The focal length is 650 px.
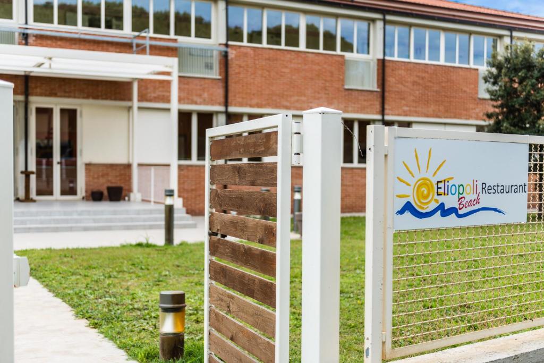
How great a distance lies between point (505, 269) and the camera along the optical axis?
474 cm

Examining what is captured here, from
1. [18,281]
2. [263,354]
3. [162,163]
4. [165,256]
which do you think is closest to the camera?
[18,281]

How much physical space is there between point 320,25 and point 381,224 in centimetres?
1916

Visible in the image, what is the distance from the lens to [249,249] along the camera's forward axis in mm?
3766

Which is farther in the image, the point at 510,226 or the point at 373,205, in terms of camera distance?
the point at 510,226

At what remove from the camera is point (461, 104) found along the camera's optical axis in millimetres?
24172

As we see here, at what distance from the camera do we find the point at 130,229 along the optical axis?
609 inches

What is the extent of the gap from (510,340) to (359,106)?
1823cm

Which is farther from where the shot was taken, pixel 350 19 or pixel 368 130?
pixel 350 19

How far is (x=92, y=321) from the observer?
6.17 m

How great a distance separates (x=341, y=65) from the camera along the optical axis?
22203 millimetres

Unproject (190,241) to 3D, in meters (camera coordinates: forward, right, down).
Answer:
(13.45, -1.67, 1.22)

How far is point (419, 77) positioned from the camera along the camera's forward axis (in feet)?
76.9

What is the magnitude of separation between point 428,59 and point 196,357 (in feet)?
67.4

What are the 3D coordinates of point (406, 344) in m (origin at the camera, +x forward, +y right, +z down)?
(5.20, 1.07, 1.29)

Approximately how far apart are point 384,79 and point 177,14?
754 cm

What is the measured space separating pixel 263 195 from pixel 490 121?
64.2 ft

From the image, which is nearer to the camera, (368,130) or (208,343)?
(368,130)

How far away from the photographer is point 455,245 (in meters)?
4.56

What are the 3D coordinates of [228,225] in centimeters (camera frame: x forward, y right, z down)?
(409, -27, 28)

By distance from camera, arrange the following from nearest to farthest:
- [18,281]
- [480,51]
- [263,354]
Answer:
[18,281] → [263,354] → [480,51]

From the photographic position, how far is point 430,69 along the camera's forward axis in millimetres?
23578

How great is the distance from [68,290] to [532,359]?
5310mm
